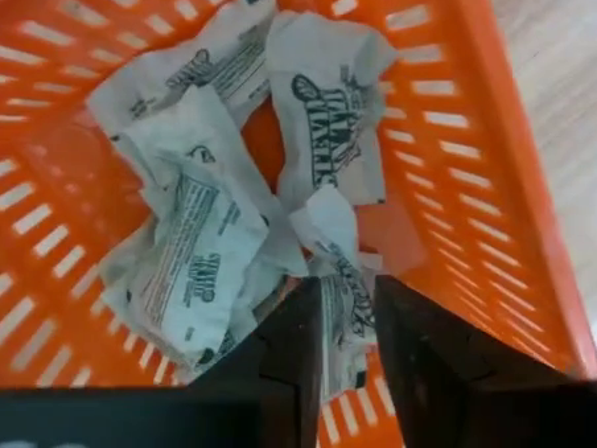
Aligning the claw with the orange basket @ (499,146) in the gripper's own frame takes 24 millimeters right and 41 millimeters up.
